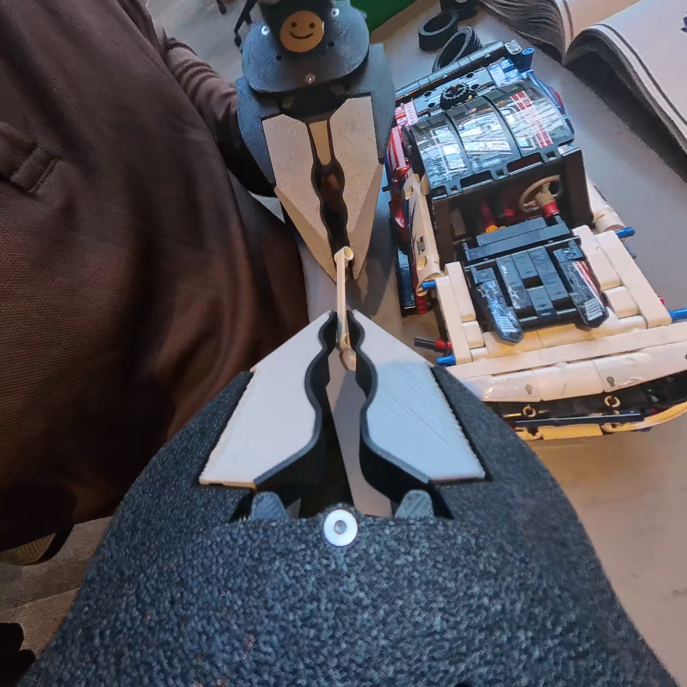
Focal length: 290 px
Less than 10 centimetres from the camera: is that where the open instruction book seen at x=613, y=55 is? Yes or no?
no
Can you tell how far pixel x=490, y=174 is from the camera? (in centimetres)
16.4 centimetres
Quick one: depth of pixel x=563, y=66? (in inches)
10.2 inches
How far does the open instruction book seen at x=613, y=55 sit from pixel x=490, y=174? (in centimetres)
17.3 centimetres
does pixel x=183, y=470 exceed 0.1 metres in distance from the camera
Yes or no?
no
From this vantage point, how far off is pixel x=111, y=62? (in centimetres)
18.5 centimetres
